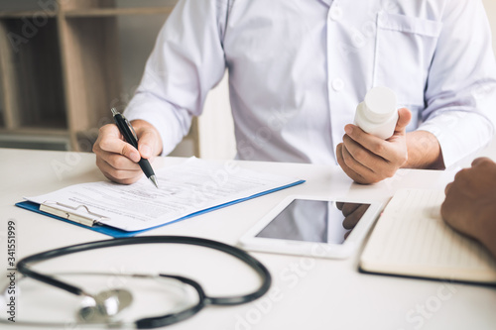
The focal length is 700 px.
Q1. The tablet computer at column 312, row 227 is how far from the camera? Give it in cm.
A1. 78.7 cm

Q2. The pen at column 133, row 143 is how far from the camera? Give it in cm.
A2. 100.9 cm

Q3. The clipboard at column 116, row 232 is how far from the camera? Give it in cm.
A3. 79.9 cm

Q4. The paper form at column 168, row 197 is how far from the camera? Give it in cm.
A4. 91.0 cm

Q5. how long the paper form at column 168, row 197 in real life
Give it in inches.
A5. 14.0 in

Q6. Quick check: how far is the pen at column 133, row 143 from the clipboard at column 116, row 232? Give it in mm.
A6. 236 mm

